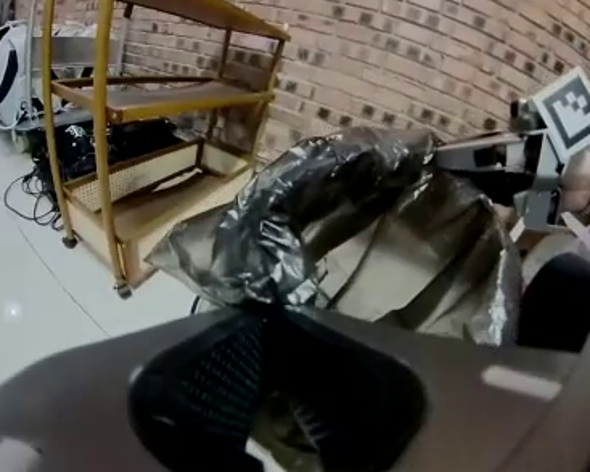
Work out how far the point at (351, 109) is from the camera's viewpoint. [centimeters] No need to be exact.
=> Approx. 79 centimeters.
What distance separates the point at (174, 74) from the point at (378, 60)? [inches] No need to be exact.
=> Approx. 36 inches.
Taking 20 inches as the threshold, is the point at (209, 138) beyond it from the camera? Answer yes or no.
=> Yes.
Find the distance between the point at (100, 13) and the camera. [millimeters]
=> Approx. 171 millimeters.
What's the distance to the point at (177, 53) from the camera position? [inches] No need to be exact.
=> Approx. 33 inches.
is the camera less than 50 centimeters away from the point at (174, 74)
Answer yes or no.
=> No.
